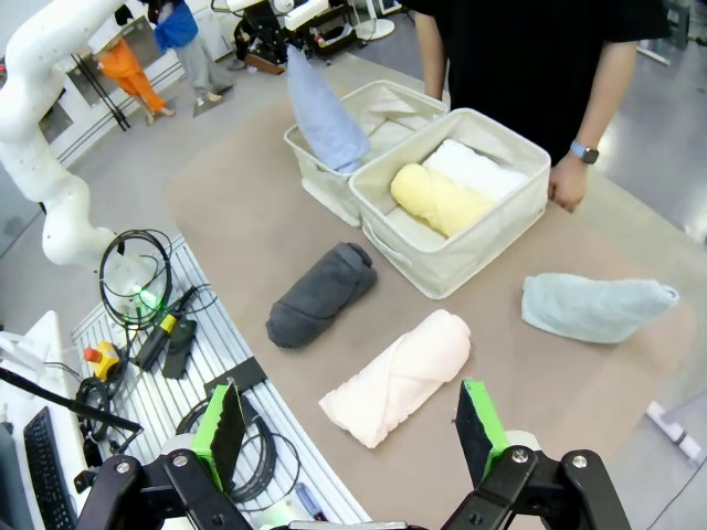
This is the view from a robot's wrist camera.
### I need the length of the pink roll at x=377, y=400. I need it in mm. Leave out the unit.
220

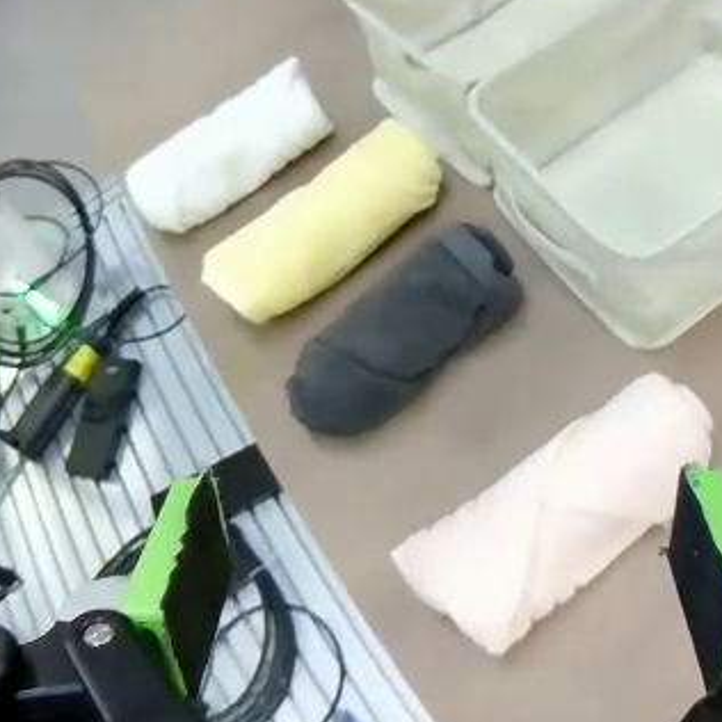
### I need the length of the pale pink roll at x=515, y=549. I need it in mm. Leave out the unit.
221

